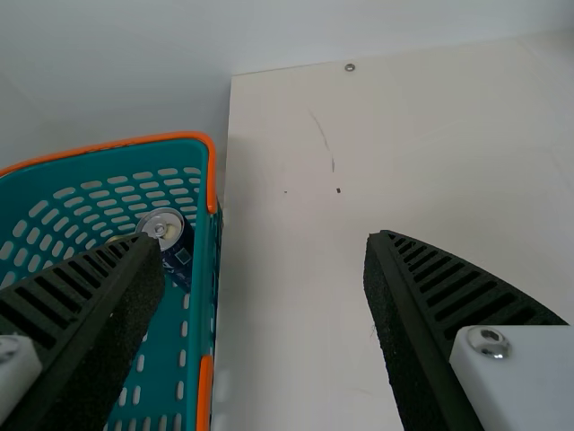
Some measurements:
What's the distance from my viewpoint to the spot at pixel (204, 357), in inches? 9.8 in
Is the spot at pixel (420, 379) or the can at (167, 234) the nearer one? The spot at pixel (420, 379)
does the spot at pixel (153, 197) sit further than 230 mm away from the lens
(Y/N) Y
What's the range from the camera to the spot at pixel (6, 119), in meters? 0.509 m
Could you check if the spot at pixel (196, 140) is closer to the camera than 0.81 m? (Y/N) Y
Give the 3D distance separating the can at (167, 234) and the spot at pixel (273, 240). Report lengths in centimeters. 11.3 cm
